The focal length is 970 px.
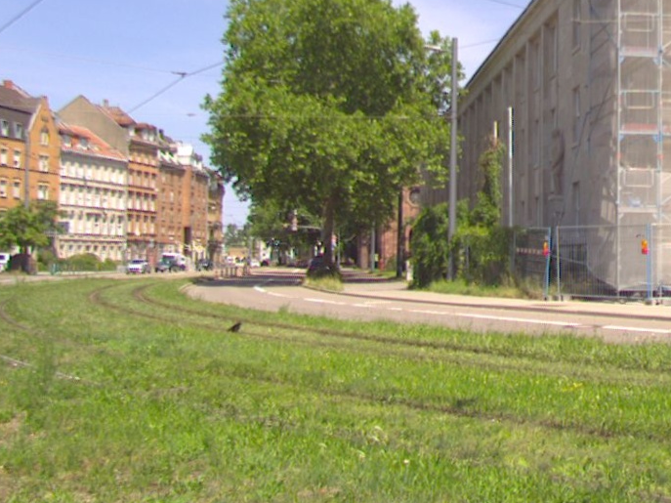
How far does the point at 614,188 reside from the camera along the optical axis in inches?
962

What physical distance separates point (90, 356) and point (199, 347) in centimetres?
144

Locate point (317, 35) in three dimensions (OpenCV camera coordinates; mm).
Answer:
(-871, -11808, 56154)

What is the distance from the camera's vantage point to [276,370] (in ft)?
40.5

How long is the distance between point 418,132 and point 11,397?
134 feet

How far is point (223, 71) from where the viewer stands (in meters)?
55.2

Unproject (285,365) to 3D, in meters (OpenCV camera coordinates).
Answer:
(-0.58, 1.39, 12.63)

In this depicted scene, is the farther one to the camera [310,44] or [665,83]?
[310,44]

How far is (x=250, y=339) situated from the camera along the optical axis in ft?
54.4

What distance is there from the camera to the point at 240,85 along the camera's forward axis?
2000 inches

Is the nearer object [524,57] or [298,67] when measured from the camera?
[524,57]

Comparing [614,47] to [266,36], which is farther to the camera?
[266,36]

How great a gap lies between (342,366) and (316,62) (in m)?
40.5

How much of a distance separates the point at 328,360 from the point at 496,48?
40.1m

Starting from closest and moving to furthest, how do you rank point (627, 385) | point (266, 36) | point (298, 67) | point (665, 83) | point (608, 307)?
point (627, 385), point (608, 307), point (665, 83), point (266, 36), point (298, 67)

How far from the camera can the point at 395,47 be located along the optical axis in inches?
2002

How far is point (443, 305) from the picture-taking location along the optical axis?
92.6ft

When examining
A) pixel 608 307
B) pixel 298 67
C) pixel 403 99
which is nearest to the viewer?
pixel 608 307

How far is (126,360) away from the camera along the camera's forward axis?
1407 cm

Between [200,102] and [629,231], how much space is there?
27075 mm

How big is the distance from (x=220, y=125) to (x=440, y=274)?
1868cm

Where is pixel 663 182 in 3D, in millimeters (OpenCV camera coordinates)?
(8491, -1758, 24357)

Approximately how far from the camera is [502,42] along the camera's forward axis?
48.9m
